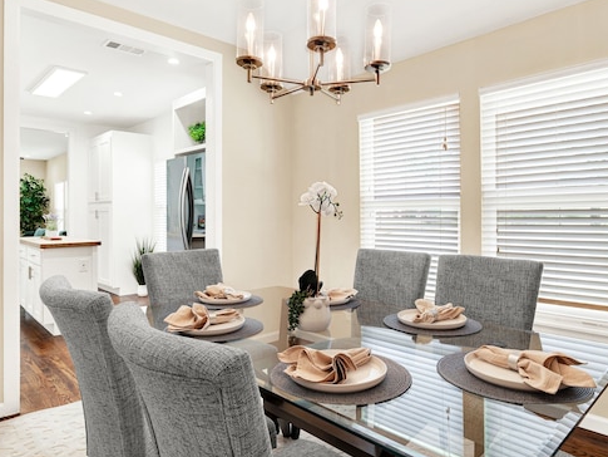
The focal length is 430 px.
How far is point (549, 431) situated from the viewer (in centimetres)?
89

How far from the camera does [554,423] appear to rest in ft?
3.01

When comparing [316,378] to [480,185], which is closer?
[316,378]

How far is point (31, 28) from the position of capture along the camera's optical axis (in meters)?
3.23

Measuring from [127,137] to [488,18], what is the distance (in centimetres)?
496

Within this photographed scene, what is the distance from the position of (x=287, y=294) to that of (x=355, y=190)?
147cm

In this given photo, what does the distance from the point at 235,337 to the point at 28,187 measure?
10.0 m

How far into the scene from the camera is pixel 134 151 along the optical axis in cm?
605

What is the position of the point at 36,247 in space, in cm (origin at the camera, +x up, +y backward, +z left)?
(-18, -405, 253)

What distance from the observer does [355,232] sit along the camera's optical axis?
3.57 meters

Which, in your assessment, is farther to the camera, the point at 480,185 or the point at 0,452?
the point at 480,185

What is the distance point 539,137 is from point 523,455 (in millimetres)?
2207

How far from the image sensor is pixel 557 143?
246cm

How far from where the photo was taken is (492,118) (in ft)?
8.92

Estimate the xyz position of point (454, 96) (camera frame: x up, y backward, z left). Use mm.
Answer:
(903, -2877, -1025)

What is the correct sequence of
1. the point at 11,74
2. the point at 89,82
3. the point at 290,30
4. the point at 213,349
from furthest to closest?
the point at 89,82 → the point at 290,30 → the point at 11,74 → the point at 213,349

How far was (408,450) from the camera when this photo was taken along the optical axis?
0.84 metres

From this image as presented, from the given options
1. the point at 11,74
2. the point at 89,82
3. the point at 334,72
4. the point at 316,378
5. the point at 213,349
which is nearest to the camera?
the point at 213,349

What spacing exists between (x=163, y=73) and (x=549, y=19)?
346 centimetres

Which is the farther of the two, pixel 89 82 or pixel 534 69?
pixel 89 82

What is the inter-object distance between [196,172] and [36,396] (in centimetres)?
245

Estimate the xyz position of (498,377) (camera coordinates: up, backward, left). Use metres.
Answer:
(-0.37, -1.09, -0.49)

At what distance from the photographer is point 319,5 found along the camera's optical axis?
161 centimetres
